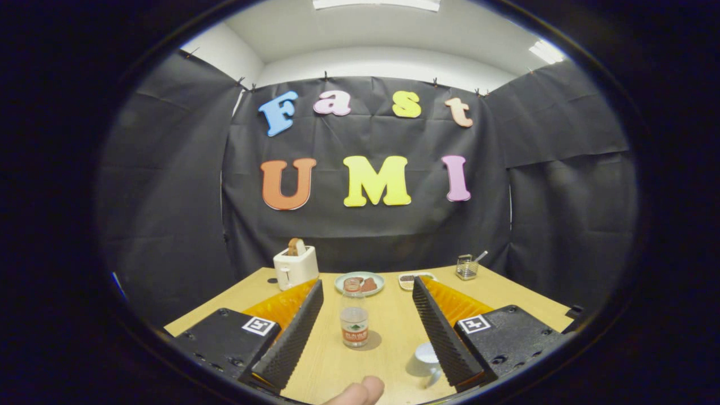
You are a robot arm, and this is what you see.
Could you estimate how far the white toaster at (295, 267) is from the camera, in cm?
58.3 centimeters
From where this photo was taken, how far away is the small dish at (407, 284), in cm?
62.4 centimeters
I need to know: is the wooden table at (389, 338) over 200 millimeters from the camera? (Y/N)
Y
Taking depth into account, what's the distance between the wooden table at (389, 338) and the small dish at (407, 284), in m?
0.321 meters
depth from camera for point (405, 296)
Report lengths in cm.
54.0 centimeters
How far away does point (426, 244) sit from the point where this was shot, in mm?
906 millimeters
